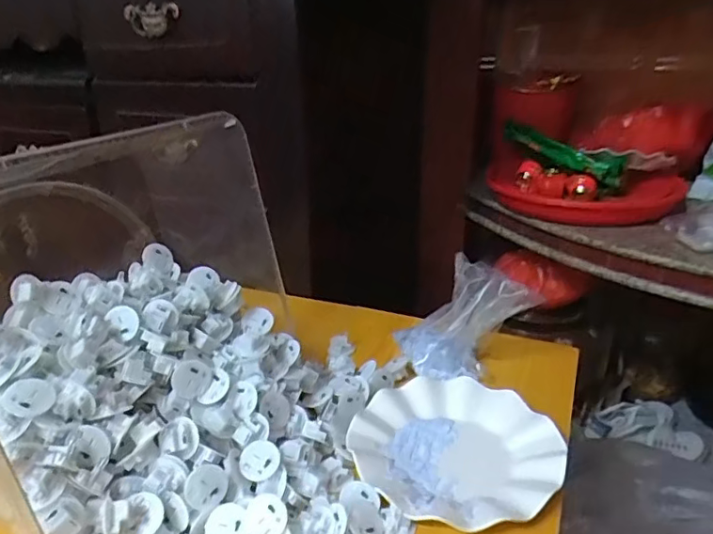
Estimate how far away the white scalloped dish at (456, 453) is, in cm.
50.1
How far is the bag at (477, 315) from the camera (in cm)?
63.1
